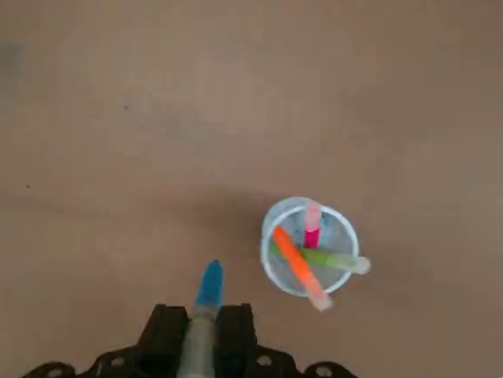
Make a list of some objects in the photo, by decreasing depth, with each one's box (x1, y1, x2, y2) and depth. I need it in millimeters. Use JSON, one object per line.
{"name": "clear plastic cup", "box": [261, 197, 359, 297], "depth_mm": 332}
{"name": "green marker", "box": [269, 242, 371, 274], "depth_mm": 318}
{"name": "orange marker", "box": [272, 226, 333, 311], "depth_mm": 310}
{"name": "pink marker", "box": [304, 202, 321, 250], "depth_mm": 301}

